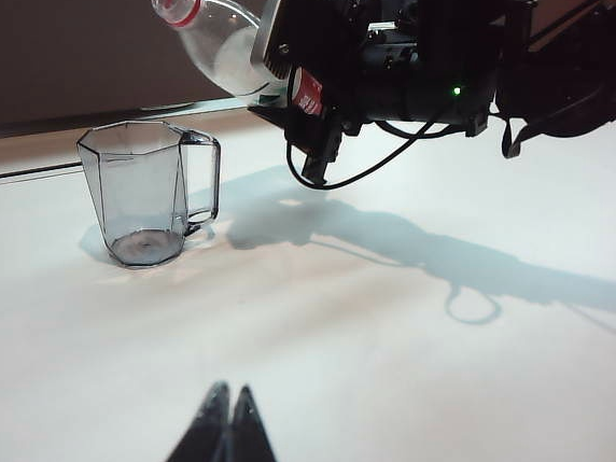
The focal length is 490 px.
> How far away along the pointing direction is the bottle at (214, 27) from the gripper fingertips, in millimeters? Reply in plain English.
Projected onto the approach axis, the distance from the fingertips to the bottle at (214, 27) comes to 322 millimeters.
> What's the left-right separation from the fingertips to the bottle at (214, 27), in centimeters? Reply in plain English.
The left/right gap between the gripper fingers and the bottle at (214, 27) measures 4.3 centimeters left.
